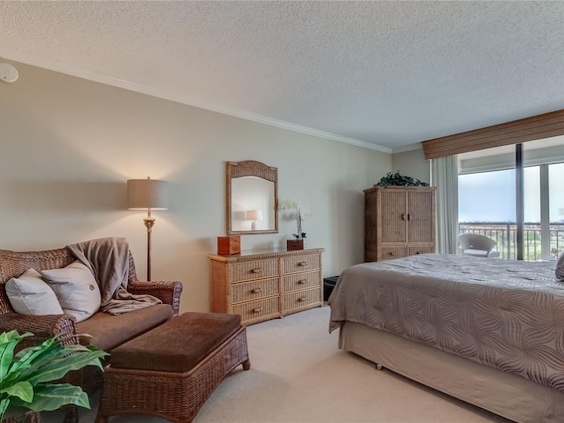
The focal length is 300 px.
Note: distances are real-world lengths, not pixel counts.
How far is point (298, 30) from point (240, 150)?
1.79 m

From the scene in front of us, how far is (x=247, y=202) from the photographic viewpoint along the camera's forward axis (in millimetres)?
3674

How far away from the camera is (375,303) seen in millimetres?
2270

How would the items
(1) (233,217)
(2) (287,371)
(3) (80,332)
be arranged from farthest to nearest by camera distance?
(1) (233,217)
(2) (287,371)
(3) (80,332)

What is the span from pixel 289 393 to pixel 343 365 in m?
0.56

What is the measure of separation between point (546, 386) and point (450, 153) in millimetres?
3782

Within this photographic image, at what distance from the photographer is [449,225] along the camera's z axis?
15.7 feet

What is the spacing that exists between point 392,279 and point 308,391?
97cm

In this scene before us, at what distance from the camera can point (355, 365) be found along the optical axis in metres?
2.35

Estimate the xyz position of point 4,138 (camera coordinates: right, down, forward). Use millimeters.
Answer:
(-2109, -555, 2248)

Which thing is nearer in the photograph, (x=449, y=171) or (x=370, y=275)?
(x=370, y=275)

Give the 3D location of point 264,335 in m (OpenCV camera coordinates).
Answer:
(-0.17, 1.23, 2.99)

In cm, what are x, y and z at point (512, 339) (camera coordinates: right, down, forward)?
(123, 68, 161)

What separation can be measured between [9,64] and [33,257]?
150cm

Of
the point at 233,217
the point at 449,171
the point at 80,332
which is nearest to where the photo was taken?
the point at 80,332

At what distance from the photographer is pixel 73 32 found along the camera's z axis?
2033mm

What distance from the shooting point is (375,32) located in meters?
2.04

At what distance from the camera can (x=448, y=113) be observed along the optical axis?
12.0ft

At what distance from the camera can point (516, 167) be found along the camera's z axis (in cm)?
415

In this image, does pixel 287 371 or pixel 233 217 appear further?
pixel 233 217

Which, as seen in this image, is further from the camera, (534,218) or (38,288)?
(534,218)

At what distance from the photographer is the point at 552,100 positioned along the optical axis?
10.8 ft

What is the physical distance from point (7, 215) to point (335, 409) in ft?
8.89
